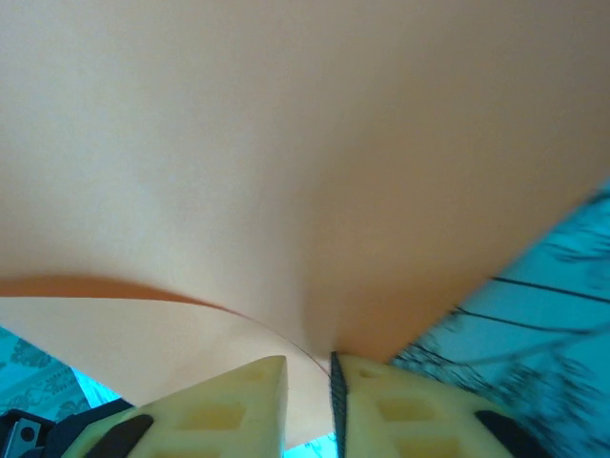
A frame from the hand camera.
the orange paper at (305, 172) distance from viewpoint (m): 0.070
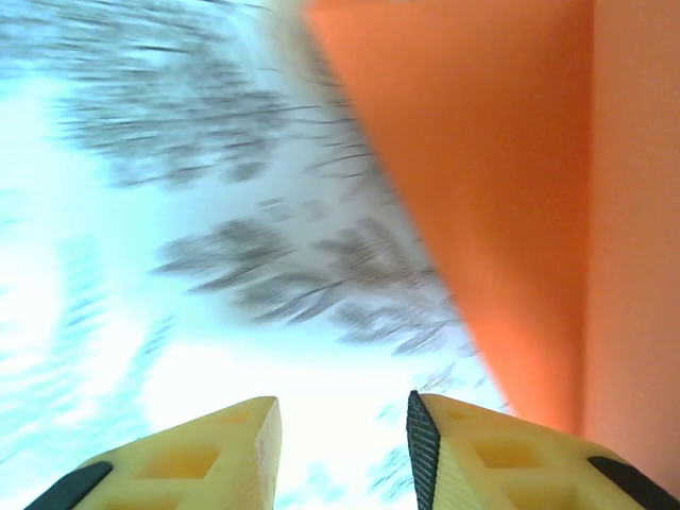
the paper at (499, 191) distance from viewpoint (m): 0.112
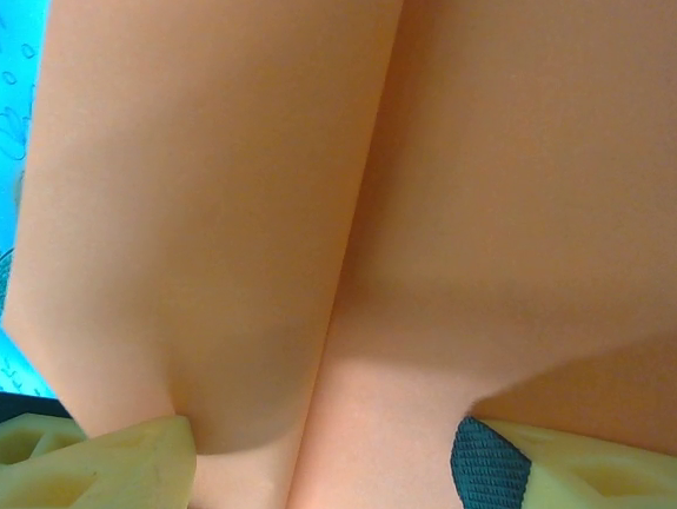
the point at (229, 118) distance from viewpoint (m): 0.071
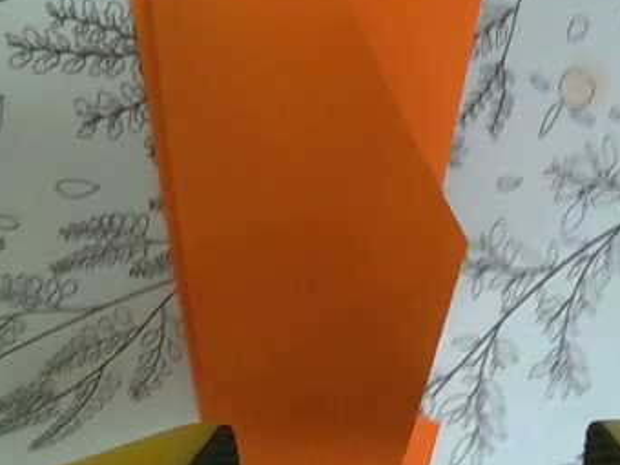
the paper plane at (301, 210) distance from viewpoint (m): 0.120
